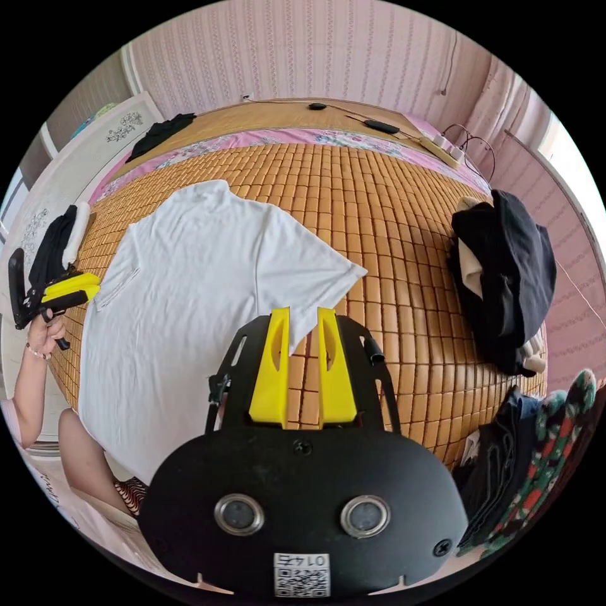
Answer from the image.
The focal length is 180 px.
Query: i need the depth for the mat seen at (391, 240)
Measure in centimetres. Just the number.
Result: 22.6
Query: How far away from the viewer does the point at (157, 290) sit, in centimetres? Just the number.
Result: 20.9
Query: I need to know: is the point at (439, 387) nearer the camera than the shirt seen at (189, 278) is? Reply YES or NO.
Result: YES
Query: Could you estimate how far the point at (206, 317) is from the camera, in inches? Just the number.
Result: 7.6
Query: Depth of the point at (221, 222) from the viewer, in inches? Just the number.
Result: 9.5
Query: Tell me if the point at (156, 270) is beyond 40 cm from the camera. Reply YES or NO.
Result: NO
